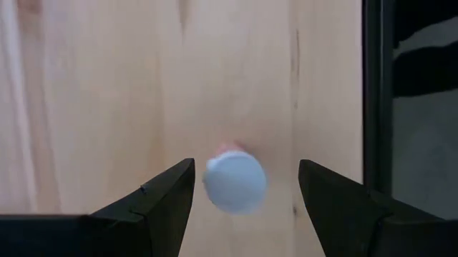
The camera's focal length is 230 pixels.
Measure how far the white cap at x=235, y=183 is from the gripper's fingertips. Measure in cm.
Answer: 1.4 cm
